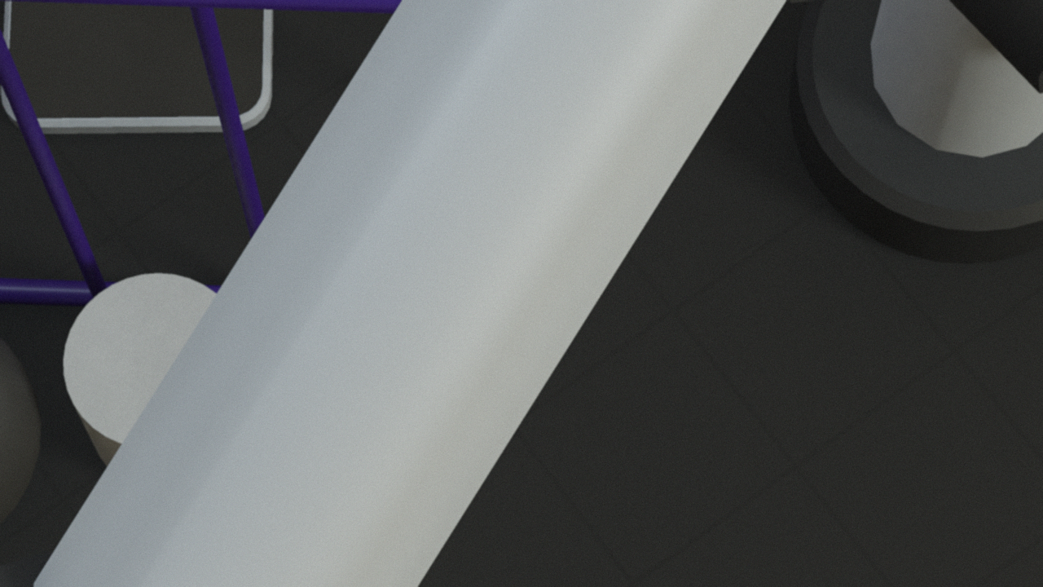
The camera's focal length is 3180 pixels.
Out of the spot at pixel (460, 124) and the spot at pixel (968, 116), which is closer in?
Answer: The spot at pixel (460, 124) is nearer.
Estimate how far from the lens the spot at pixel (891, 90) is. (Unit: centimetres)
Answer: It's about 84.3 cm away.
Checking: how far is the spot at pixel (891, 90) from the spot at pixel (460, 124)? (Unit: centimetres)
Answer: approx 35.0 cm
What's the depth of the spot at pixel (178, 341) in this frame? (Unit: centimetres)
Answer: Depth: 82.0 cm.
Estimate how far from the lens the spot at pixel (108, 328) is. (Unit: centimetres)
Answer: It's about 82.1 cm away.
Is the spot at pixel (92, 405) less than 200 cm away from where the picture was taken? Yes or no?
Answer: Yes
